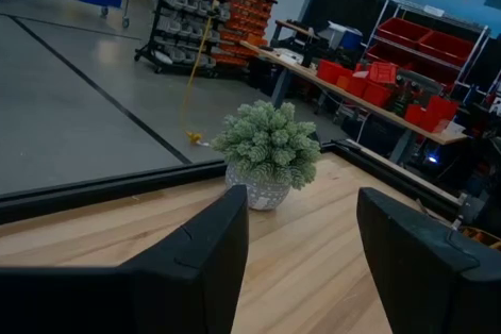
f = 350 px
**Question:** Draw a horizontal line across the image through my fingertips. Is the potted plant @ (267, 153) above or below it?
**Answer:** Above.

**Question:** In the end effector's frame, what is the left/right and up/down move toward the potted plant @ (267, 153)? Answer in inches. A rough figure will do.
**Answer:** 1in left, then 4in down.

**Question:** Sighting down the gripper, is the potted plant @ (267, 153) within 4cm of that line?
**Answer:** No.

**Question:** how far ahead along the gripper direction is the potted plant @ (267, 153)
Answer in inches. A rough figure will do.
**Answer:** 12in.

